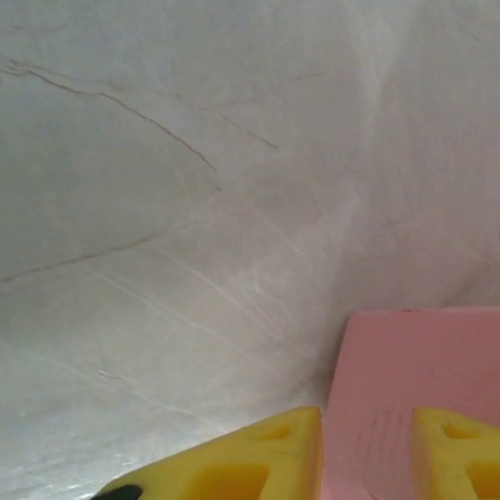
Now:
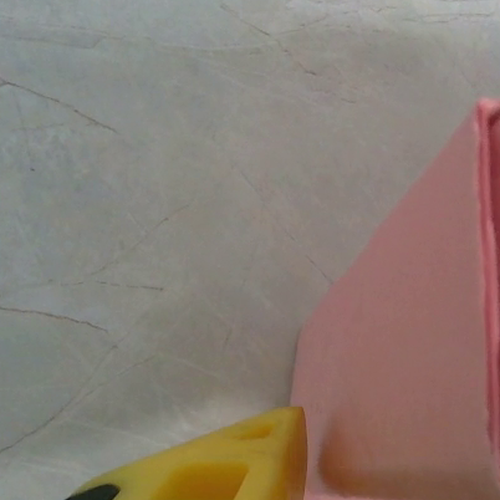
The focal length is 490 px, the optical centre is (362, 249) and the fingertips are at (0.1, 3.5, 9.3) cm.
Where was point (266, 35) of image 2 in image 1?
out of view
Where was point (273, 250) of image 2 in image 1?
[375, 151]
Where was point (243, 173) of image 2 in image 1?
[377, 64]
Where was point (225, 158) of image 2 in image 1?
[367, 42]
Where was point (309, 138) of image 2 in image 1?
[435, 56]
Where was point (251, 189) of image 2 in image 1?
[378, 84]
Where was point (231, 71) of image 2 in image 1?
out of view
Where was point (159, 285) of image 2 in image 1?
[275, 143]
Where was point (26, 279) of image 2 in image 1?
[155, 83]
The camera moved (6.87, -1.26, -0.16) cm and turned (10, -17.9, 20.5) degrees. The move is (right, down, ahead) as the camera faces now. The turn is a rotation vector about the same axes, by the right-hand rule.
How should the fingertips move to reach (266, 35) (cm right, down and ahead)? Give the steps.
In image 1: out of view, so can't triangulate
Depth by eye ≈ 15.4 cm
Right of the camera = (x - centre x) * depth / focal length = (266 - 362) * 15.4 / 490 = -3.0 cm
Down from the camera = (y - centre y) * depth / focal length = (35 - 249) * 15.4 / 490 = -6.7 cm
Offset = (right, down, depth) - fingertips = (-3.0, -6.7, 15.4) - (0.1, 3.5, 9.3) = (-3.1, -10.2, 6.1) cm
Would the fingertips close on that exact spot? no
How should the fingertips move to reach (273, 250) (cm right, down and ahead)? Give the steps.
In image 1: (375, 151)
Lens distortion: small
With the camera's turn undone = (375, 151) rotated by (-10, 17.9, -20.5) degrees = (508, 208)
Parallax in x = 508 - 273 = 235 px
Pixels from centre = 508 - 362 = 146 px
Depth = (focal length * move right - pixels from centre * move ahead) / parallax = (490 * 6.87 - 146 * (-0.16)) / 235 = (3366.3 - (-23.36)) / 235 = 3389.66 / 235 = 14.4 cm
Right of the camera = (x - centre x) * depth / focal length = (273 - 362) * 14.4 / 490 = -2.6 cm
Down from the camera = (y - centre y) * depth / focal length = (250 - 249) * 14.4 / 490 = 0.0 cm
Offset = (right, down, depth) - fingertips = (-2.6, 0.0, 14.4) - (0.1, 3.5, 9.3) = (-2.7, -3.5, 5.1) cm
Would the fingertips close on that exact spot? no
